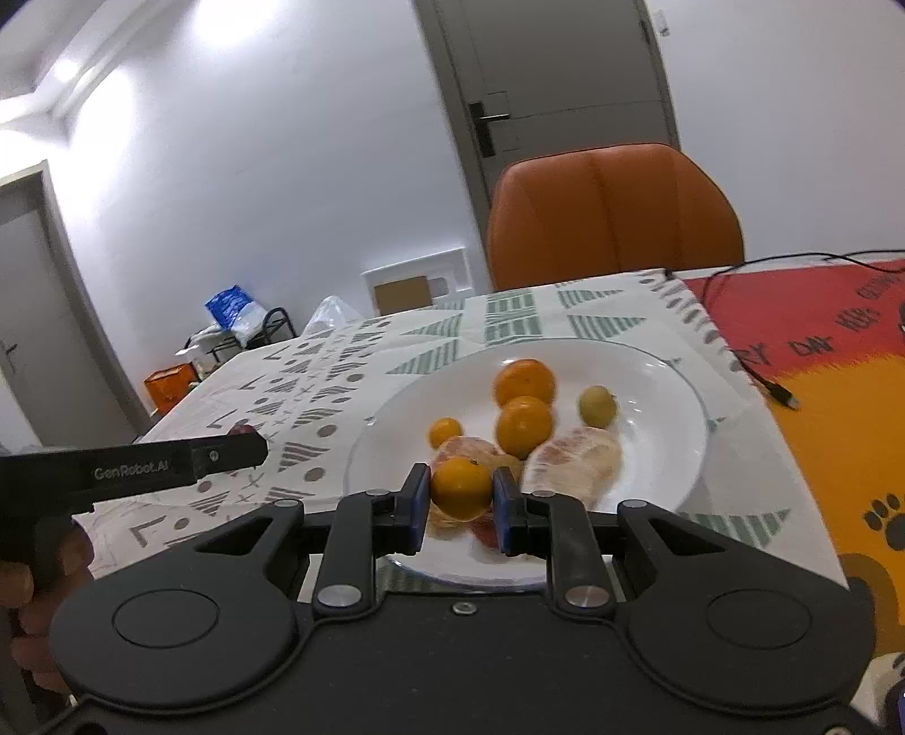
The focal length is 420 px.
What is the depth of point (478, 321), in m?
0.457
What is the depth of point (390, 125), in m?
1.458
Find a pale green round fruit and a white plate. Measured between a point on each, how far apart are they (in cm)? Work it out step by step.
Pale green round fruit: pixel (597, 406), depth ≈ 24.9 cm
White plate: pixel (668, 396), depth ≈ 22.8 cm
Offset in the image plane ≈ 3.9 cm
Depth offset = 24.9 - 22.8 = 2.1 cm
Total distance = √(offset in the image plane² + depth offset²) = √(3.9² + 2.1²) = 4.4 cm
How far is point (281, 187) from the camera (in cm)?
162.1
